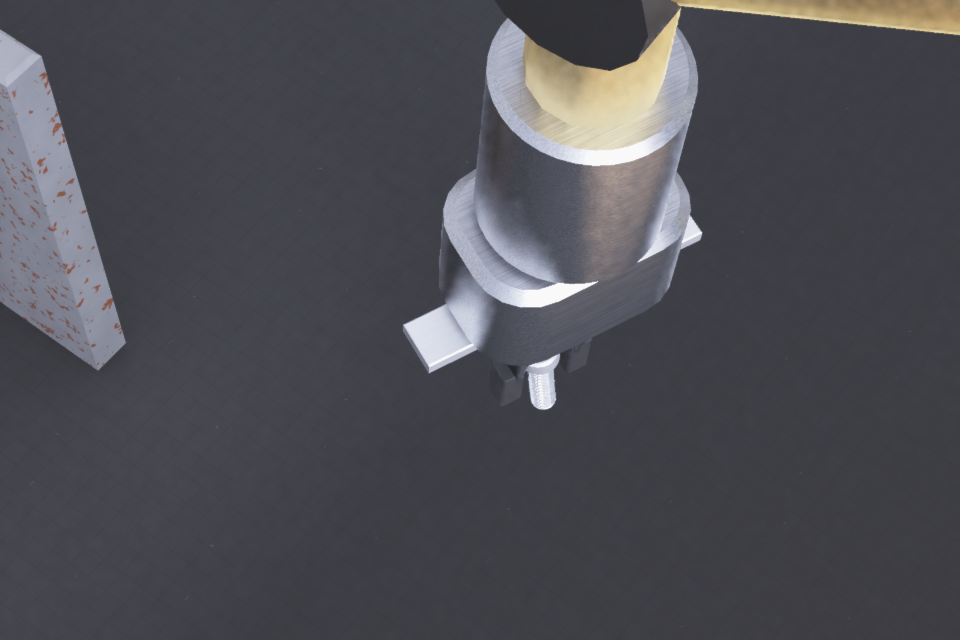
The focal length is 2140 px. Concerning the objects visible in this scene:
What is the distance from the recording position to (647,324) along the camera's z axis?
73.54 inches

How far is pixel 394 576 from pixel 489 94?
116.2 centimetres

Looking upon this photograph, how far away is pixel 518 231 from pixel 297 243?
4.192ft

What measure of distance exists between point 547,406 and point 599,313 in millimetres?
126

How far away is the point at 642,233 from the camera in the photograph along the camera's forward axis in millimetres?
658

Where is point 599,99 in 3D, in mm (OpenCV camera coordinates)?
(33, -61, 595)

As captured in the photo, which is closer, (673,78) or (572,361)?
(673,78)

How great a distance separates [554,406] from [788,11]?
4.329ft

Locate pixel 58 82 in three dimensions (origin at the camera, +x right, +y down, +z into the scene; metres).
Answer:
(-0.397, -0.224, 2.020)

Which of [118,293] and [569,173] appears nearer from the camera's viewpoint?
[569,173]

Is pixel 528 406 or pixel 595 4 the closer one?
pixel 595 4

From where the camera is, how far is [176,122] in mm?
1993

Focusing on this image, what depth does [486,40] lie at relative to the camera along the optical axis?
2039mm

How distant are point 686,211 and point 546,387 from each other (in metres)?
0.136

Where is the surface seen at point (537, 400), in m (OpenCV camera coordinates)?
(0.022, 0.031, 0.819)

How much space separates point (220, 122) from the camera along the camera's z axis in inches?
78.42

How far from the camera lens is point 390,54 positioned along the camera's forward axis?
2032mm

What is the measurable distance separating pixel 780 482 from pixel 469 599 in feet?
0.915

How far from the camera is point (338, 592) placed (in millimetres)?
1736

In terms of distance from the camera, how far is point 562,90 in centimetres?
59.6

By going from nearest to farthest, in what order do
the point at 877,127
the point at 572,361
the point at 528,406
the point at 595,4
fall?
1. the point at 595,4
2. the point at 572,361
3. the point at 528,406
4. the point at 877,127

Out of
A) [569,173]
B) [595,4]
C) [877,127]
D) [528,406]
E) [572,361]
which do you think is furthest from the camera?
[877,127]

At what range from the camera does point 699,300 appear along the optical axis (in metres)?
1.880
